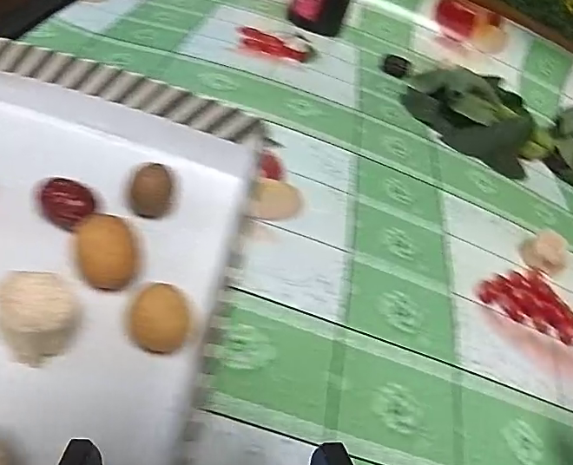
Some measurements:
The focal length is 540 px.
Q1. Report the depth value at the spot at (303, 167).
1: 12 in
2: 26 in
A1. 1

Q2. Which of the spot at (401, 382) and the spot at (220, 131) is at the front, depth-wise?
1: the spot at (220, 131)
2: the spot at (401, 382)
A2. 2

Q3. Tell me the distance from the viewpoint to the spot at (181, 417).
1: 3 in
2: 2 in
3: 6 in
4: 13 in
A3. 3

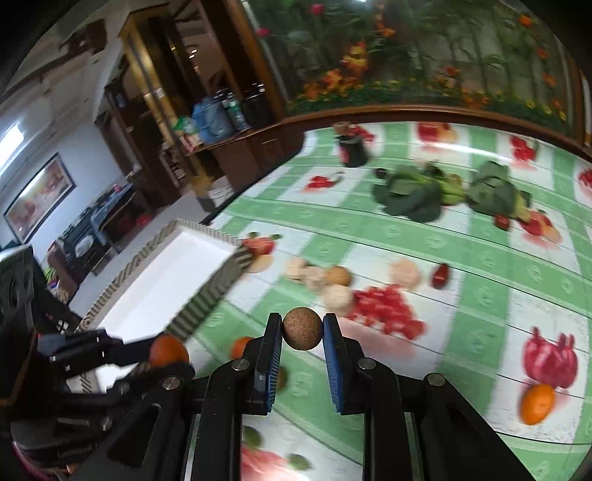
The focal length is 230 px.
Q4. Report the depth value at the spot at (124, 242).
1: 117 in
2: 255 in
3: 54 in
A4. 1

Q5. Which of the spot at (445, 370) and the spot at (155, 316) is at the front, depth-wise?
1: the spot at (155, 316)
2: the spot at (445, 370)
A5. 2

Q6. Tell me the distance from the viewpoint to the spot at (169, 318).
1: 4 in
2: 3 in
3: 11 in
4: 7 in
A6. 3

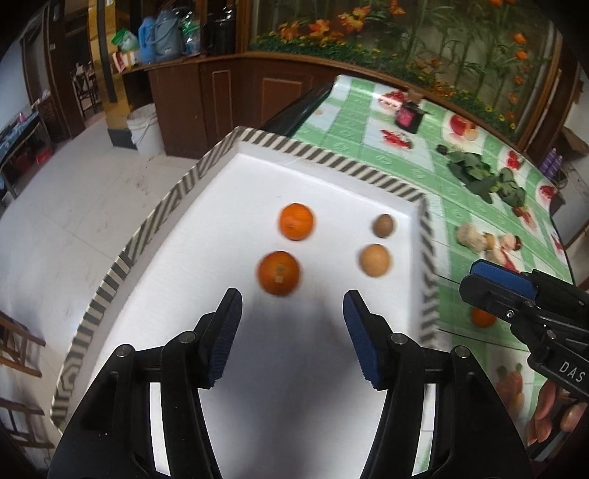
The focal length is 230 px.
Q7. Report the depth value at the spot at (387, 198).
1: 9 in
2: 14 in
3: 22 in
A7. 1

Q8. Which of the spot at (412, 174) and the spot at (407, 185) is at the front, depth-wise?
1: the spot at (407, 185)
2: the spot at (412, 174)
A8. 1

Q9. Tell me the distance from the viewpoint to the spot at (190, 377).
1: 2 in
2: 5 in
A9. 1

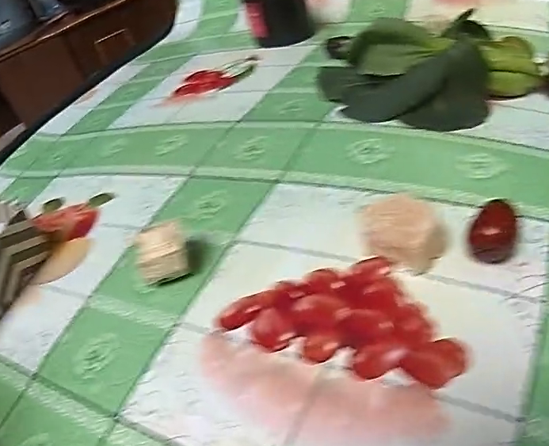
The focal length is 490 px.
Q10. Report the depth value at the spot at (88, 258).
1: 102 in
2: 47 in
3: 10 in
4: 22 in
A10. 3

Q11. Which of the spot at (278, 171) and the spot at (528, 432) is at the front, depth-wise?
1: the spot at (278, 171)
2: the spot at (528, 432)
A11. 2

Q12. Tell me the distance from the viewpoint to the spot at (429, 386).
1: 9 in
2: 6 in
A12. 2

